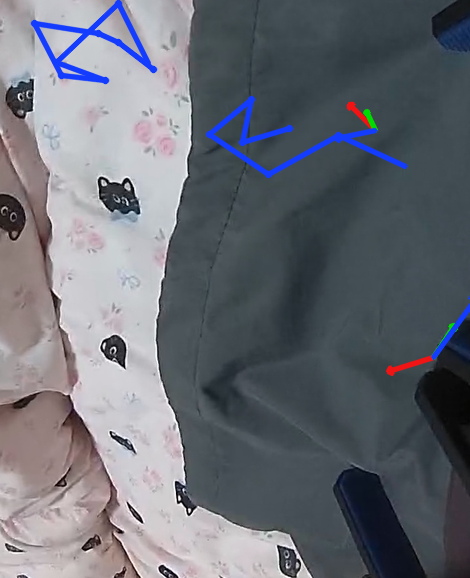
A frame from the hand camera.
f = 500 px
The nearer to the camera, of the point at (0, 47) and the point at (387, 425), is the point at (387, 425).
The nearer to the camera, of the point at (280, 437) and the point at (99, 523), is the point at (280, 437).
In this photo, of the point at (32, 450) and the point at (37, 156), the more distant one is the point at (32, 450).
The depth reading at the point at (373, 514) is 17 cm.
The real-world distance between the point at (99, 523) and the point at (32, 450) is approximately 22 cm.
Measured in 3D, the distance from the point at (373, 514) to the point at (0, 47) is 32 cm.
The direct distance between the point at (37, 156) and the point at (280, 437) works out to 25 cm.
